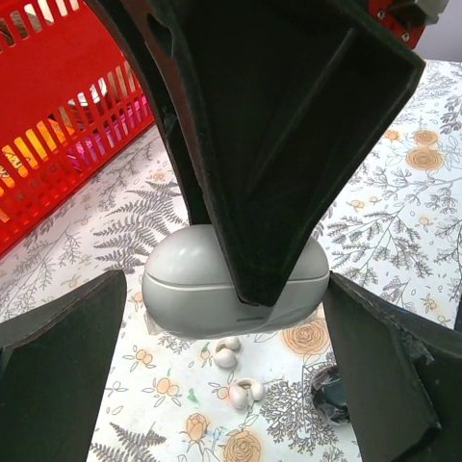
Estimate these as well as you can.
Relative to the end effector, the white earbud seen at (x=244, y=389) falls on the right.
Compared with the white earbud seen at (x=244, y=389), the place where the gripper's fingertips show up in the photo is higher.
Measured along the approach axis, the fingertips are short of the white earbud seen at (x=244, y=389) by 16 mm.
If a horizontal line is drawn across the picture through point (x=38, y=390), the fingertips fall above it.
